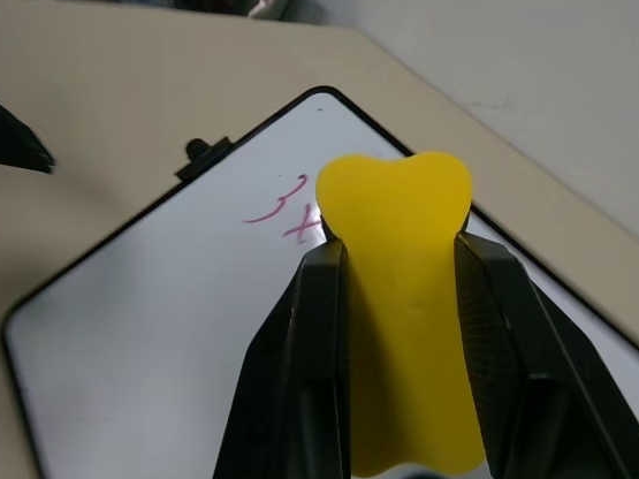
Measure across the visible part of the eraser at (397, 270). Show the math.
Actual size ≈ 6.4 cm
Opposite edges: (392, 160), (407, 462)
Apparent size = √((407 - 392)² + (462 - 160)²) = 302 px
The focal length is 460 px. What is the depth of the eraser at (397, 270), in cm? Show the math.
Depth = focal length × actual size / apparent size = 460 × 6.4 / 302 = 9.7 cm
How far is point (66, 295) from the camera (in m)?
0.205
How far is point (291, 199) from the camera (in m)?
0.209
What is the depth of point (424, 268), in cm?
9.8
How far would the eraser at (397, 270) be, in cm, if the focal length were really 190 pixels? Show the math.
Depth = focal length × actual size / apparent size = 190 × 6.4 / 302 = 4.0 cm
